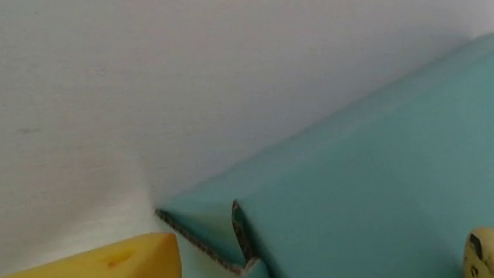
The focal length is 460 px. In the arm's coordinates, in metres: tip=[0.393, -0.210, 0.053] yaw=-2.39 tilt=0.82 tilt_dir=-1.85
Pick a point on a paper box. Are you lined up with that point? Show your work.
Paper box: at (322, 248)
Going straight down, the gripper lands at: (323, 254)
Gap right in the image ~ -0.007 m
Gap up in the image ~ 0.005 m
Image right, in the arm's axes = (cos(yaw), sin(yaw)) = (cos(-2.39), sin(-2.39)) = (-0.731, -0.683)
Image up, in the arm's axes = (-sin(yaw), cos(yaw)) = (0.683, -0.731)
Move = gap right * image right + gap up * image up = -0.007 * (-0.731, -0.683) + 0.005 * (0.683, -0.731) = (0.009, 0.001) m
New position = tip + move = (0.393, -0.210) + (0.009, 0.001) = (0.402, -0.209) m
Length of the move = sqrt(0.009**2 + 0.001**2) = 0.009 m
Lined up (within 0.02 m)? 0.009 < 0.02, so yes
